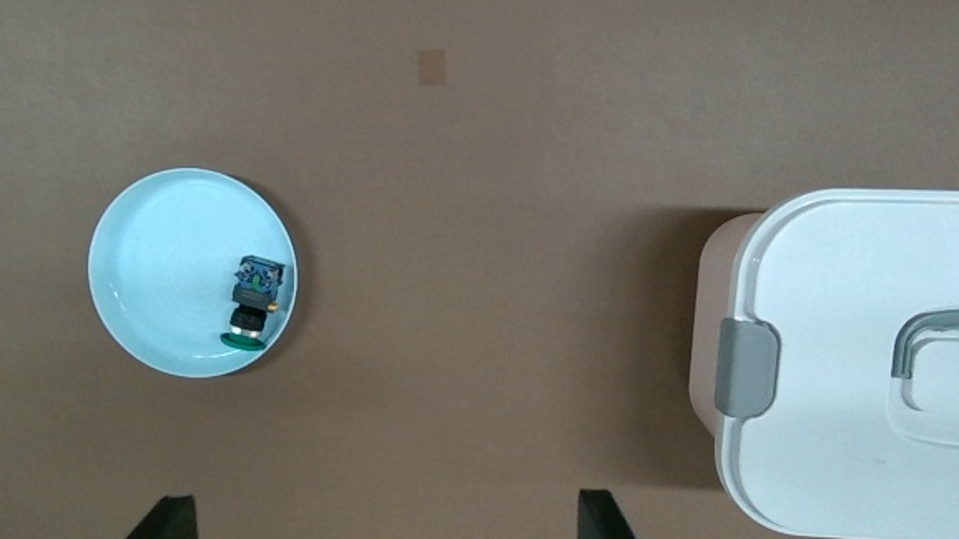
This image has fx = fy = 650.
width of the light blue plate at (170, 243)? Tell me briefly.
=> Best guess: 7.2 in.
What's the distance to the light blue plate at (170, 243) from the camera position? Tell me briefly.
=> Depth: 22.5 in.
